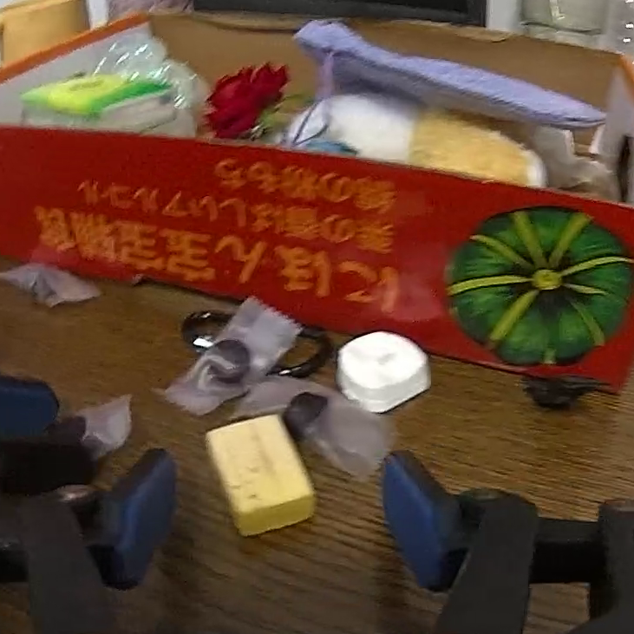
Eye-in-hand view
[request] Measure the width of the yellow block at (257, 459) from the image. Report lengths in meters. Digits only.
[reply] 0.022
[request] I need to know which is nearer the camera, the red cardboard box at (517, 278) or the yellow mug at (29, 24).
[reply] red cardboard box
